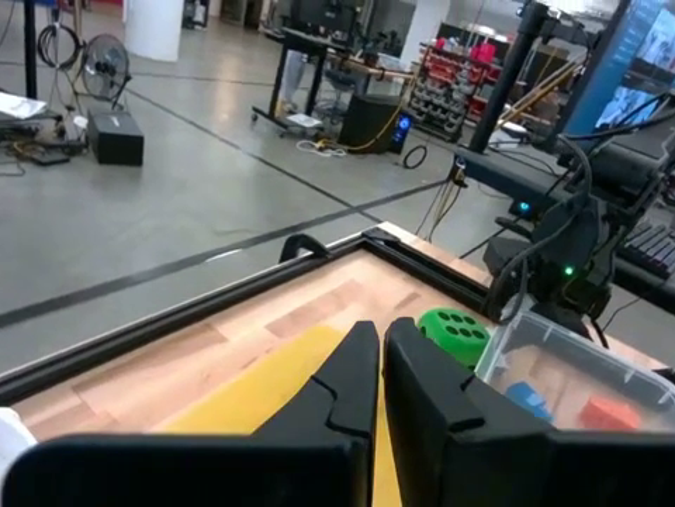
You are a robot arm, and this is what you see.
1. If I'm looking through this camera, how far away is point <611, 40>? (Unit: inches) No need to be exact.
~35 inches
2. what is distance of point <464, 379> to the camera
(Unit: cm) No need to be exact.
~7 centimetres
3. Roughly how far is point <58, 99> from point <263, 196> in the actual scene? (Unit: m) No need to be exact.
~1.87 metres
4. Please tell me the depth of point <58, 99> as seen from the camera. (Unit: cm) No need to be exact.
~359 centimetres
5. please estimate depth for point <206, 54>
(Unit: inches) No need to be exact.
~249 inches
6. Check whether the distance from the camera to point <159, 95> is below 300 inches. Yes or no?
yes
